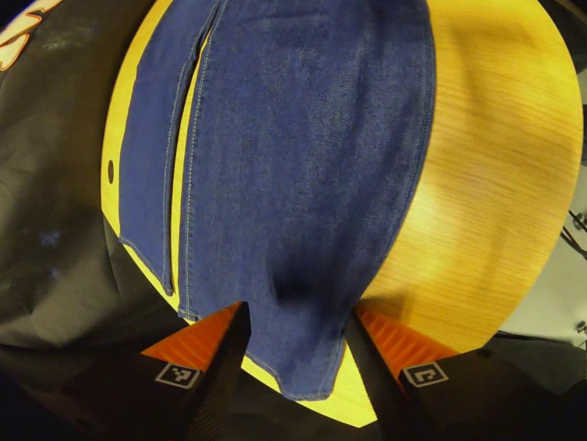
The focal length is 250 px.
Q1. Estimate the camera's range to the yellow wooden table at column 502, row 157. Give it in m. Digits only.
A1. 0.074

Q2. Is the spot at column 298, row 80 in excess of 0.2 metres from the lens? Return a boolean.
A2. false

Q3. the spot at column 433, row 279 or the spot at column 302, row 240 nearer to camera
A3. spot at column 433, row 279

